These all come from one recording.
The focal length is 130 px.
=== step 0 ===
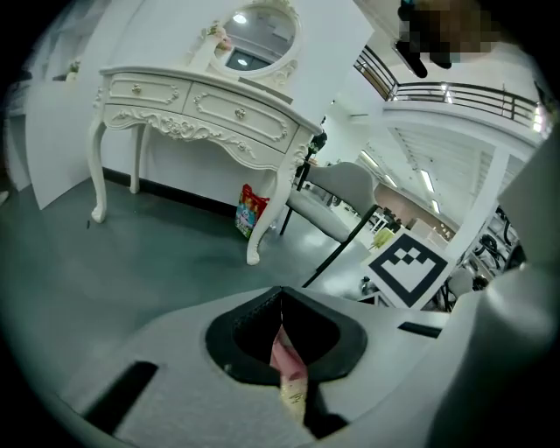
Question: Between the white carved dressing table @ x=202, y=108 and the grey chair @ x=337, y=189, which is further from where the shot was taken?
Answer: the grey chair

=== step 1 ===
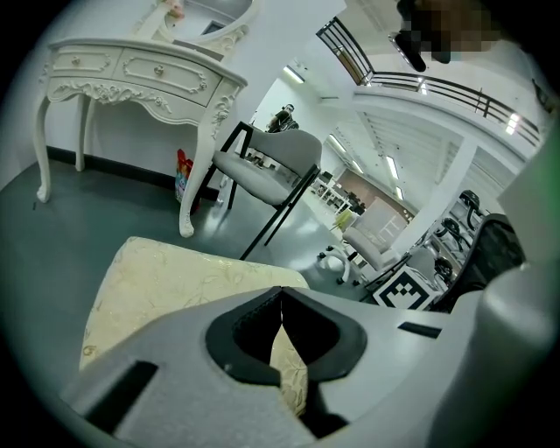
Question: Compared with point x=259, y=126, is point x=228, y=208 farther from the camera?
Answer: no

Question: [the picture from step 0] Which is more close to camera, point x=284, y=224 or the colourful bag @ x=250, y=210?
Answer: the colourful bag @ x=250, y=210

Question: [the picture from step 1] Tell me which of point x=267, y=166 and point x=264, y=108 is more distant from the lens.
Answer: point x=267, y=166

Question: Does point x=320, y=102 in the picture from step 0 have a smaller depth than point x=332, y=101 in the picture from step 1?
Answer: yes

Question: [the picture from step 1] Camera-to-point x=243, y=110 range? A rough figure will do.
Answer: approximately 68 cm

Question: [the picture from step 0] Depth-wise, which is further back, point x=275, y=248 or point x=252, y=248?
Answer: point x=275, y=248

